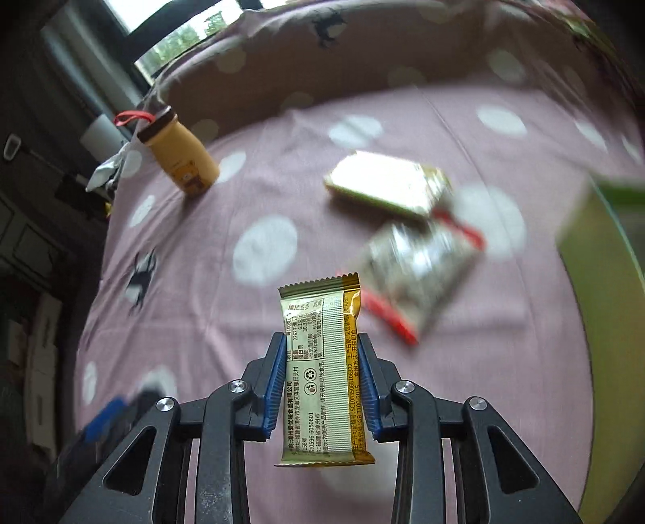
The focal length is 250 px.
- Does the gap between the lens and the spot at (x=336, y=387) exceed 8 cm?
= Yes
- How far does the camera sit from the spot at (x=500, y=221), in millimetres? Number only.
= 160
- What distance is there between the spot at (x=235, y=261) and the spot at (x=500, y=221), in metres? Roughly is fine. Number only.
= 0.24
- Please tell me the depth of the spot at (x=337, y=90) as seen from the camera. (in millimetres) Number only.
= 343
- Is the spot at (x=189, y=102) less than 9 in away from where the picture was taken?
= No
